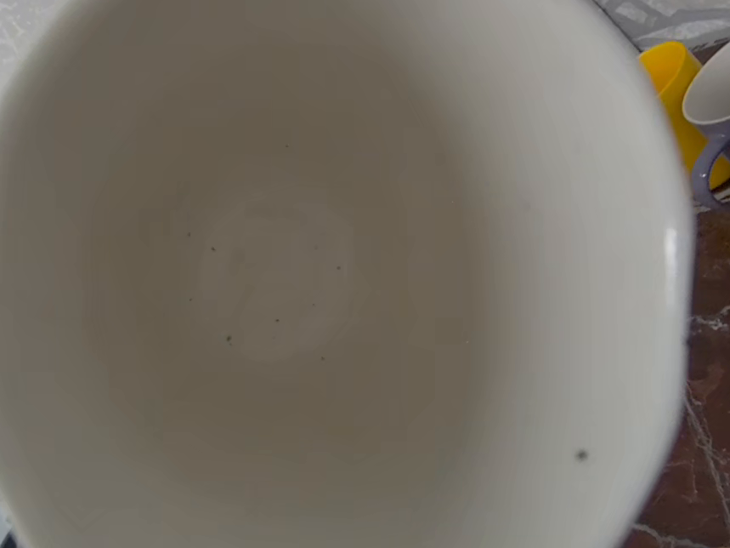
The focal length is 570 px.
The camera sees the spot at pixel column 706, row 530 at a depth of 350 millimetres.
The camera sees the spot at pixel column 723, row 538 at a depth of 341 millimetres.
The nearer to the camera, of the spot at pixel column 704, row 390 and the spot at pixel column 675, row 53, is the spot at pixel column 704, row 390.
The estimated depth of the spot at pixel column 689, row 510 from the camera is 364 millimetres.
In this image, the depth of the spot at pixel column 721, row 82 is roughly 447 millimetres.
